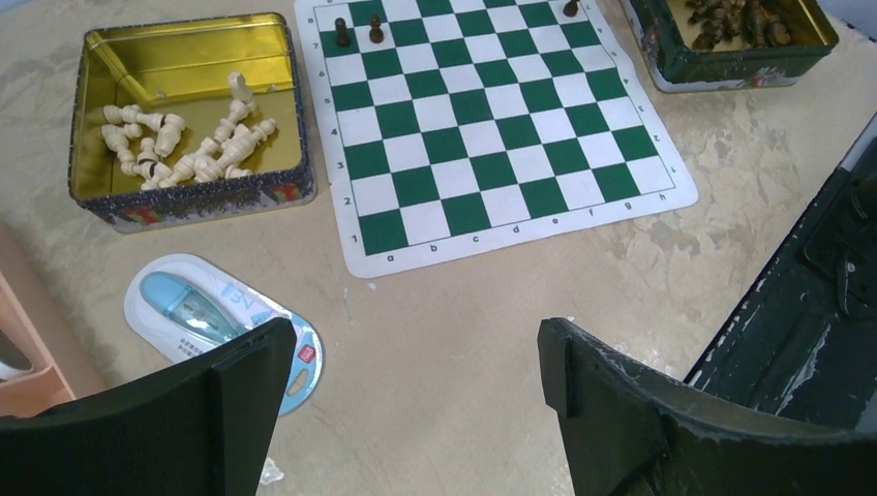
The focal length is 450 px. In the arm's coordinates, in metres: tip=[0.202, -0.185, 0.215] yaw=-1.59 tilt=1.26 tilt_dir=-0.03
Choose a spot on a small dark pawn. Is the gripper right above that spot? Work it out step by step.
Small dark pawn: at (342, 35)
Spot straight below the gripper: (417, 397)
Offset right in the image: about -0.087 m
Offset up in the image: about 0.345 m
Image right, in the arm's axes = (cos(yaw), sin(yaw)) = (cos(-1.59), sin(-1.59)) = (-0.019, -1.000)
Image up, in the arm's axes = (-sin(yaw), cos(yaw)) = (1.000, -0.019)
Move = offset right * image right + offset up * image up = -0.087 * (-0.019, -1.000) + 0.345 * (1.000, -0.019) = (0.347, 0.080) m
Goal = tip + move = (0.202, -0.185) + (0.347, 0.080) = (0.549, -0.105) m
Length of the move = sqrt(0.347^2 + 0.080^2) = 0.356 m
Lined up (within 0.02 m)? 0.356 >= 0.02, so no
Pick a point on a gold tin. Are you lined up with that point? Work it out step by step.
Gold tin: at (156, 66)
Spot straight below the gripper: (417, 397)
Offset right in the image: about -0.254 m
Offset up in the image: about 0.288 m
Image right, in the arm's axes = (cos(yaw), sin(yaw)) = (cos(-1.59), sin(-1.59)) = (-0.019, -1.000)
Image up, in the arm's axes = (-sin(yaw), cos(yaw)) = (1.000, -0.019)
Move = offset right * image right + offset up * image up = -0.254 * (-0.019, -1.000) + 0.288 * (1.000, -0.019) = (0.293, 0.249) m
Goal = tip + move = (0.202, -0.185) + (0.293, 0.249) = (0.495, 0.064) m
Length of the move = sqrt(0.293^2 + 0.249^2) = 0.385 m
Lined up (within 0.02 m)? 0.385 >= 0.02, so no
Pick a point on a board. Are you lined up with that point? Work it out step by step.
Board: at (497, 144)
Spot straight below the gripper: (417, 397)
Offset right in the image: about 0.070 m
Offset up in the image: about 0.231 m
Image right, in the arm's axes = (cos(yaw), sin(yaw)) = (cos(-1.59), sin(-1.59)) = (-0.019, -1.000)
Image up, in the arm's axes = (-sin(yaw), cos(yaw)) = (1.000, -0.019)
Move = offset right * image right + offset up * image up = 0.070 * (-0.019, -1.000) + 0.231 * (1.000, -0.019) = (0.230, -0.074) m
Goal = tip + move = (0.202, -0.185) + (0.230, -0.074) = (0.432, -0.259) m
Length of the move = sqrt(0.230^2 + (-0.074)^2) = 0.242 m
Lined up (within 0.02 m)? 0.242 >= 0.02, so no
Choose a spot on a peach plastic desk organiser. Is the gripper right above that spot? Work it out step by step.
Peach plastic desk organiser: at (62, 379)
Spot straight below the gripper: (417, 397)
Offset right in the image: about -0.227 m
Offset up in the image: about 0.003 m
Image right, in the arm's axes = (cos(yaw), sin(yaw)) = (cos(-1.59), sin(-1.59)) = (-0.019, -1.000)
Image up, in the arm's axes = (-sin(yaw), cos(yaw)) = (1.000, -0.019)
Move = offset right * image right + offset up * image up = -0.227 * (-0.019, -1.000) + 0.003 * (1.000, -0.019) = (0.007, 0.227) m
Goal = tip + move = (0.202, -0.185) + (0.007, 0.227) = (0.209, 0.042) m
Length of the move = sqrt(0.007^2 + 0.227^2) = 0.227 m
Lined up (within 0.02 m)? 0.227 >= 0.02, so no
